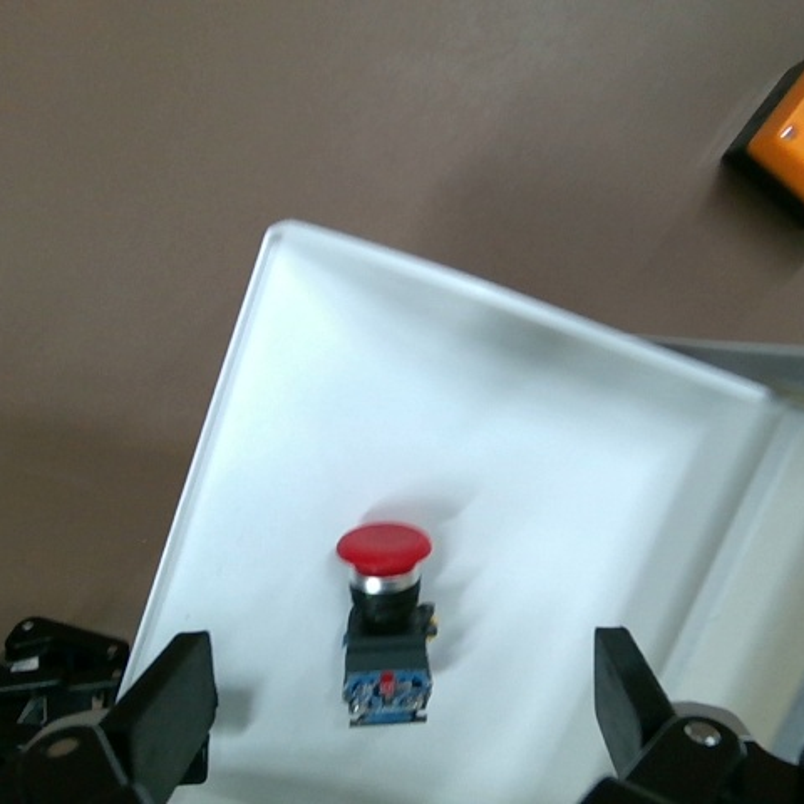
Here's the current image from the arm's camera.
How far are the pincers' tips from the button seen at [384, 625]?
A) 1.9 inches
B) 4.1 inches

B)

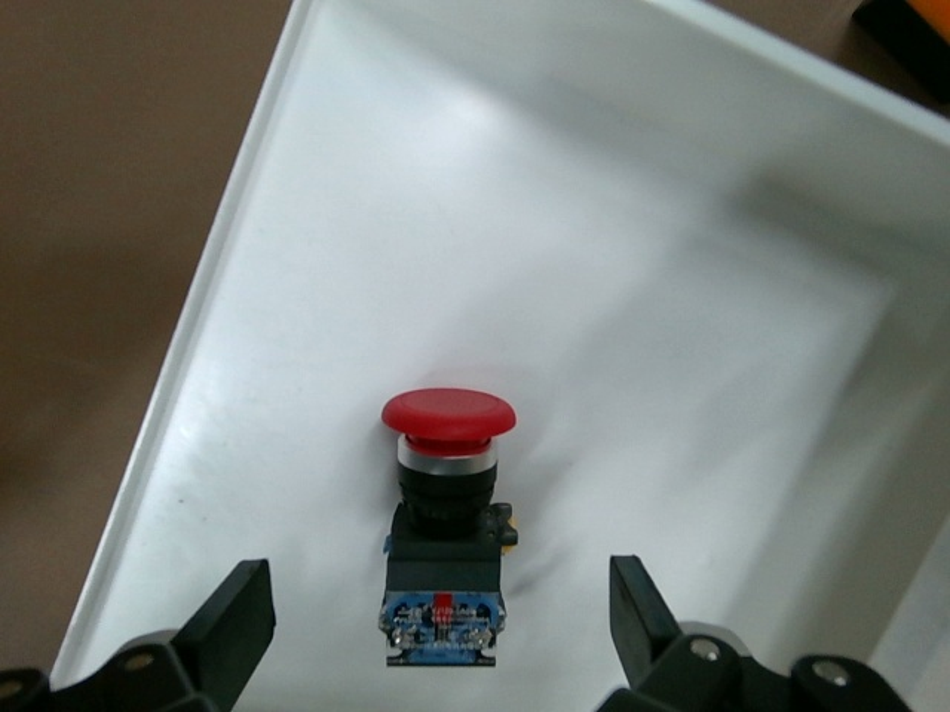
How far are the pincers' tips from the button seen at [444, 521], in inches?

0.5 inches

